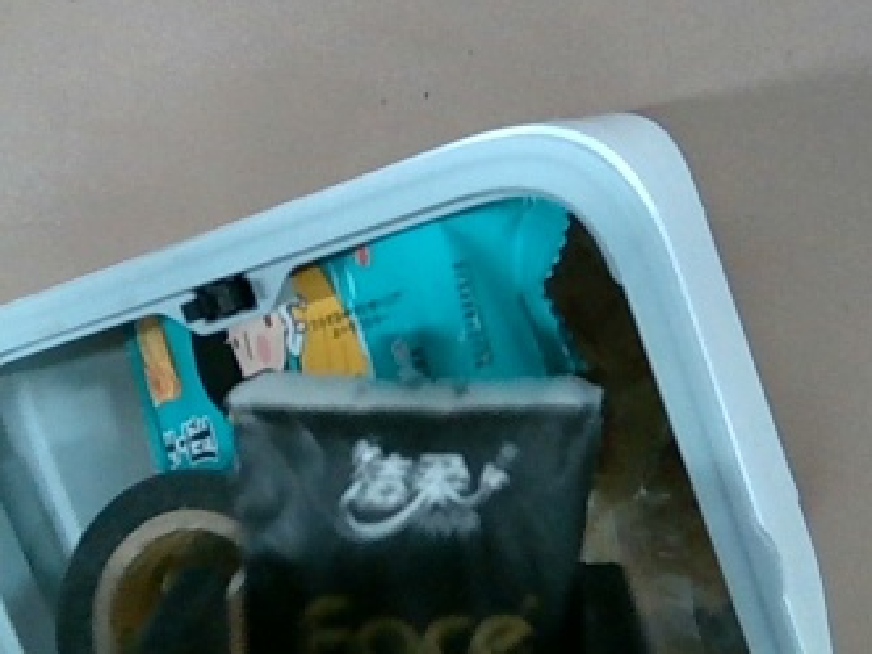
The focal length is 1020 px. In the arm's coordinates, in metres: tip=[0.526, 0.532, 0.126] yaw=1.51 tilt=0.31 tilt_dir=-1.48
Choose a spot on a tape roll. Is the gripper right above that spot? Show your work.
Tape roll: pixel (132, 555)
Going straight down, the gripper lands at: (398, 610)
Offset right in the picture: about -0.063 m
Offset up in the picture: about -0.007 m (measured parallel to the ground, though from here the point appears above the landing spot)
Picture right, in the arm's axes = (cos(yaw), sin(yaw)) = (cos(1.51), sin(1.51)) = (0.061, 0.998)
Picture up, in the arm's axes = (-sin(yaw), cos(yaw)) = (-0.998, 0.061)
Move = offset right * picture right + offset up * picture up = -0.063 * (0.061, 0.998) + (-0.007) * (-0.998, 0.061) = (0.003, -0.063) m
Target = tip + move = (0.526, 0.532) + (0.003, -0.063) = (0.529, 0.469) m
Distance to move = sqrt(0.003^2 + (-0.063)^2) = 0.063 m
Lined up (within 0.02 m)? 0.063 >= 0.02, so no
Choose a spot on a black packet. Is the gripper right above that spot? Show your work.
Black packet: pixel (413, 529)
Going straight down, the gripper lands at: (398, 610)
Offset right in the picture: about 0.012 m
Offset up in the picture: about 0.027 m
Picture right, in the arm's axes = (cos(yaw), sin(yaw)) = (cos(1.51), sin(1.51)) = (0.061, 0.998)
Picture up, in the arm's axes = (-sin(yaw), cos(yaw)) = (-0.998, 0.061)
Move = offset right * picture right + offset up * picture up = 0.012 * (0.061, 0.998) + 0.027 * (-0.998, 0.061) = (-0.026, 0.014) m
Target = tip + move = (0.526, 0.532) + (-0.026, 0.014) = (0.500, 0.546) m
Distance to move = sqrt((-0.026)^2 + 0.014^2) = 0.030 m
Lined up (within 0.02 m)? 0.030 >= 0.02, so no
